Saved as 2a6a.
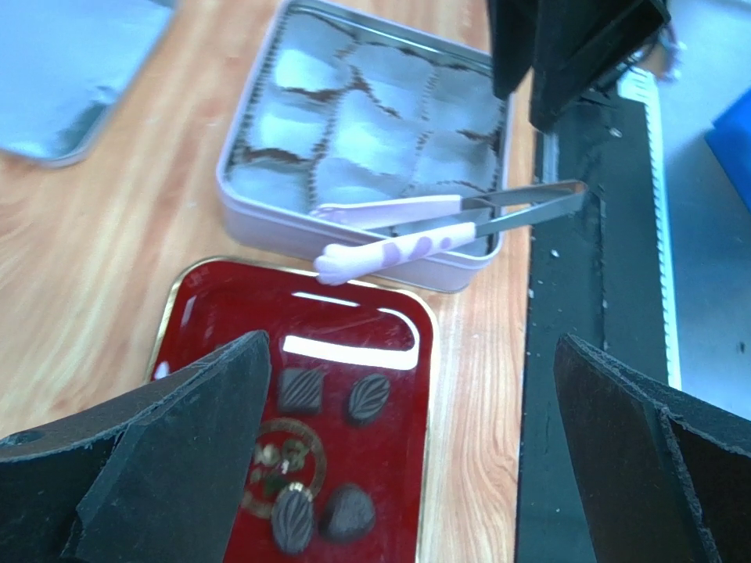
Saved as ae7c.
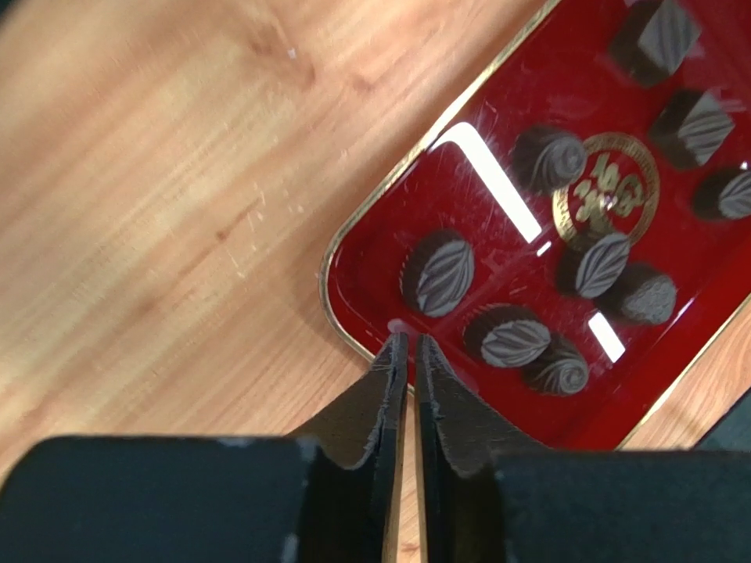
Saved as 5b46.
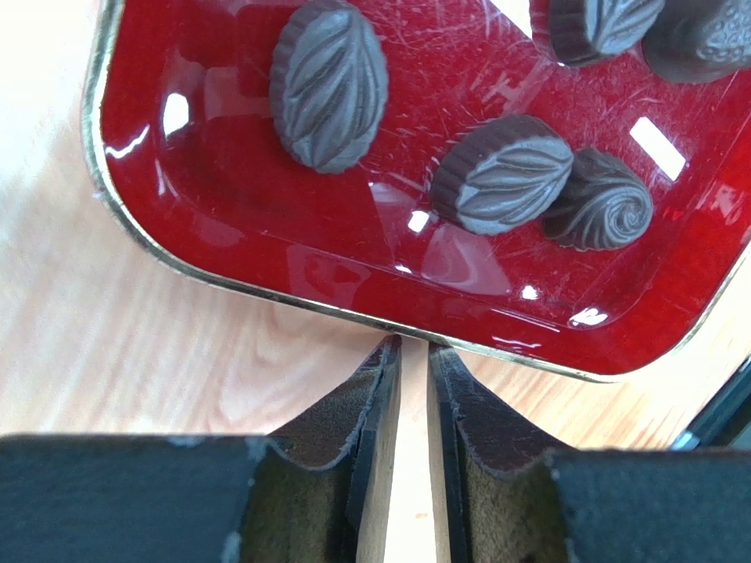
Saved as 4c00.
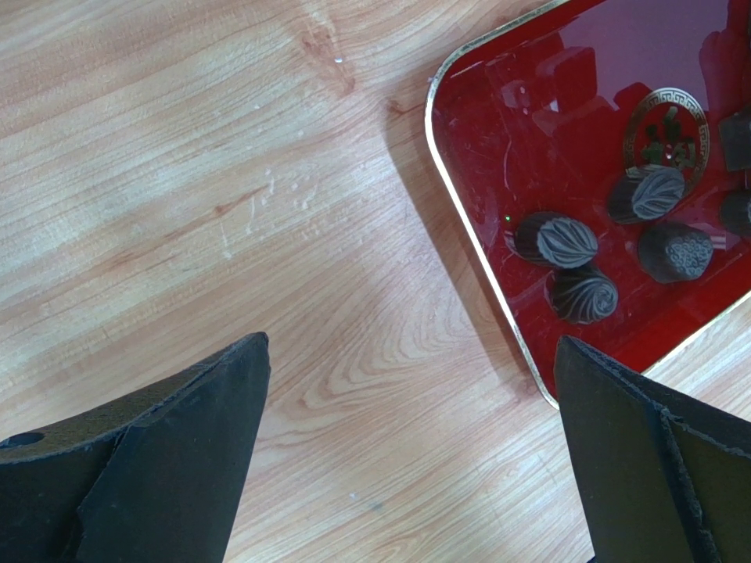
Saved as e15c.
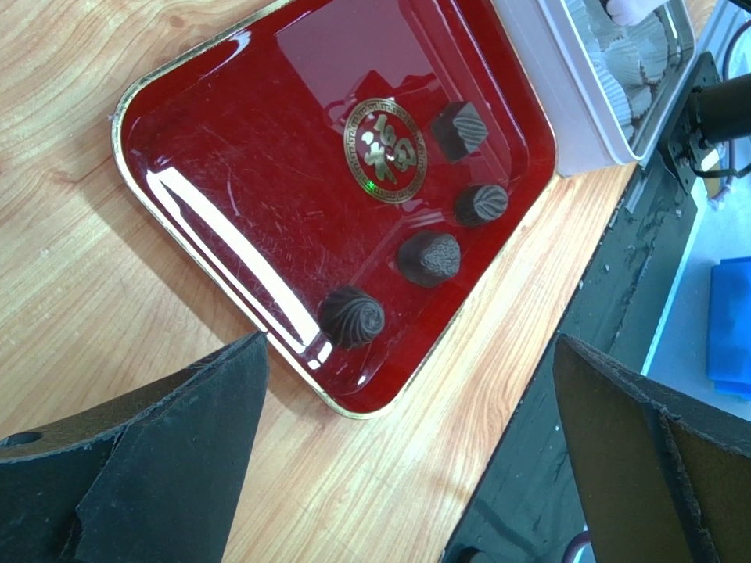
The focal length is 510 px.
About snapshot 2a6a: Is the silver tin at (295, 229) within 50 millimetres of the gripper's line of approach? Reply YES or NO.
NO
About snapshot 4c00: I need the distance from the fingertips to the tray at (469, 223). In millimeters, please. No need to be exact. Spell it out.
Seventy millimetres
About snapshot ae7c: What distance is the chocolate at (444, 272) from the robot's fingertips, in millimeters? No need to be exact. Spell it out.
Fifty-seven millimetres
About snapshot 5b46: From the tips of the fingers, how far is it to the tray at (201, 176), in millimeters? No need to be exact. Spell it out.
Seventy-three millimetres
